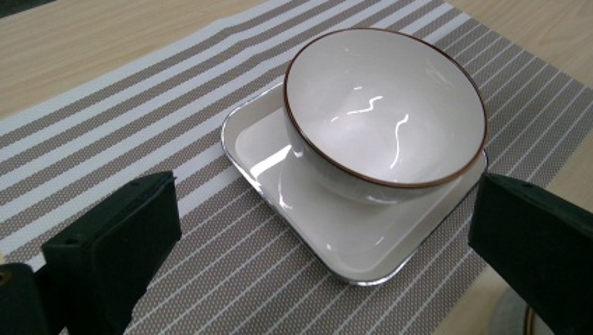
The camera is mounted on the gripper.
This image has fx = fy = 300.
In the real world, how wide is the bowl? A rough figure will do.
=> 11 centimeters
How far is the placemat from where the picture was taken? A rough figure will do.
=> 18 centimeters
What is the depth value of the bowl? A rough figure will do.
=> 20 centimeters
